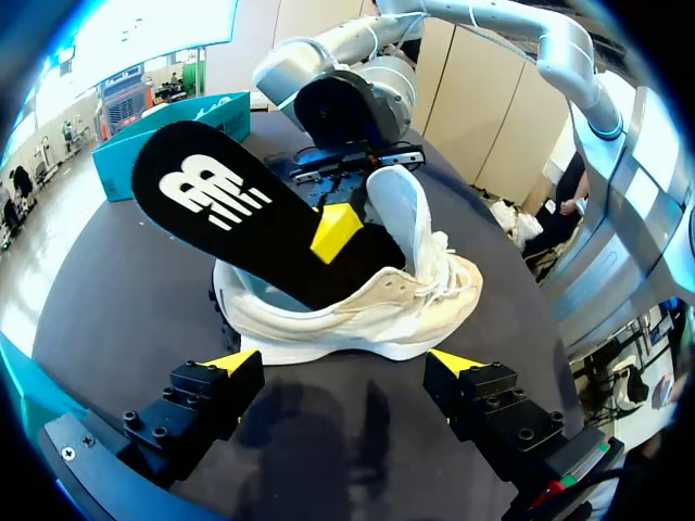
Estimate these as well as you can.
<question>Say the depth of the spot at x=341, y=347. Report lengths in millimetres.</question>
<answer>210 millimetres.</answer>
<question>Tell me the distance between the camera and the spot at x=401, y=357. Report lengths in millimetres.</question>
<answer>215 millimetres.</answer>
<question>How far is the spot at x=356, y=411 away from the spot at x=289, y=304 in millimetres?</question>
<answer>118 millimetres.</answer>
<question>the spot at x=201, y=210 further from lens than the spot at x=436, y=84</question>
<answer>Nope.</answer>
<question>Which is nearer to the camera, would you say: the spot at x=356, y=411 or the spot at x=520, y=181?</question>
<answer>The spot at x=356, y=411.</answer>
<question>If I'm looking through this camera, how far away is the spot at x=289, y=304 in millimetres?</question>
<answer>182 millimetres.</answer>
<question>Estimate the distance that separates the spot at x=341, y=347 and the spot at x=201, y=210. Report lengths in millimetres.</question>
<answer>171 millimetres.</answer>
